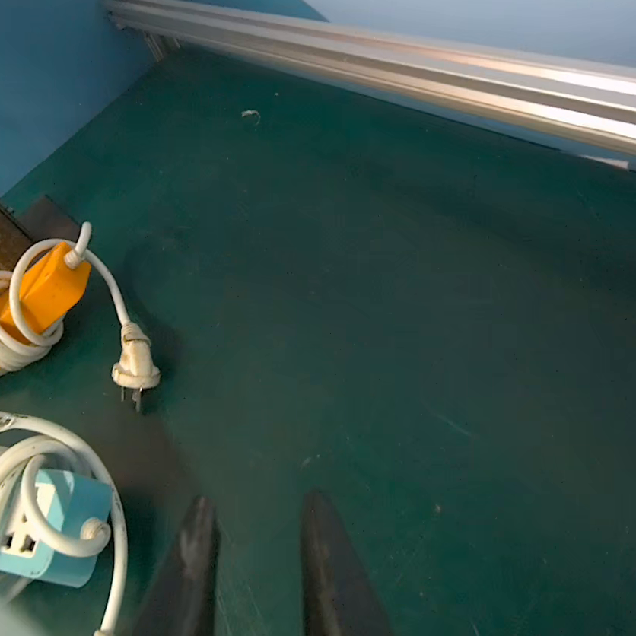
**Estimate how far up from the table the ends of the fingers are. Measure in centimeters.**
Around 20.0 cm.

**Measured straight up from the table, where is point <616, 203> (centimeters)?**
Around 0.0 cm.

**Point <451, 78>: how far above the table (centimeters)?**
Around 7.6 cm.

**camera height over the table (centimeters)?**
Around 29.5 cm.

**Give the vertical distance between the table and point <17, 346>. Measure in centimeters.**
Around 4.1 cm.

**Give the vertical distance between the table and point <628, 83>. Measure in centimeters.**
Around 8.4 cm.

